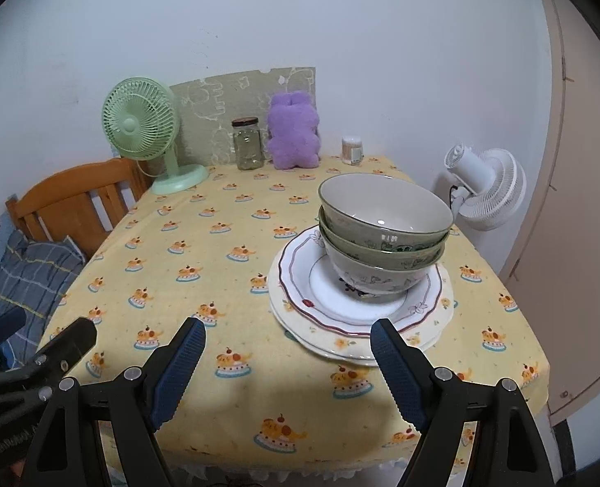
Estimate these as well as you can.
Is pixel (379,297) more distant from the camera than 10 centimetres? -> Yes.
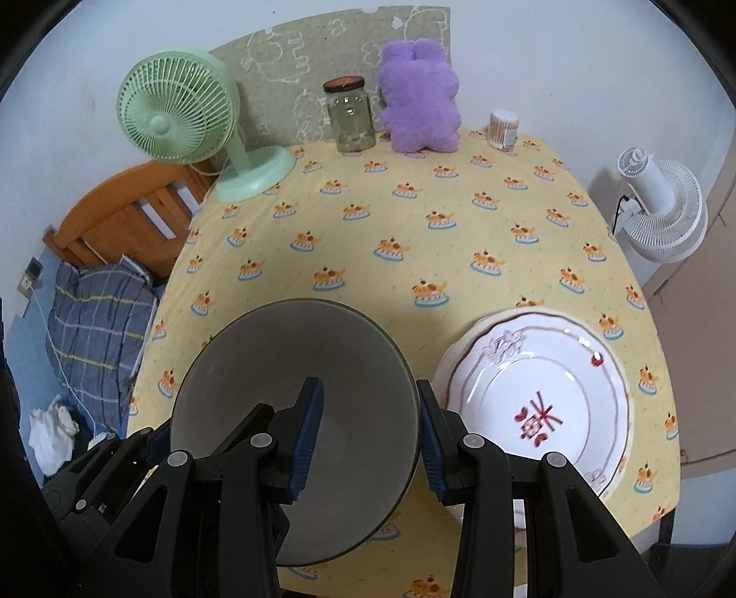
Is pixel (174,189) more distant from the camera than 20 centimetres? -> Yes.
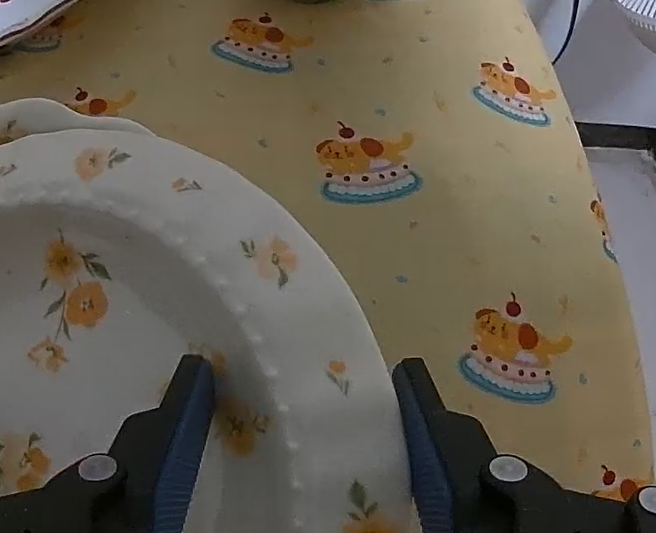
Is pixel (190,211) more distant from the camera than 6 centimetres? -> Yes.
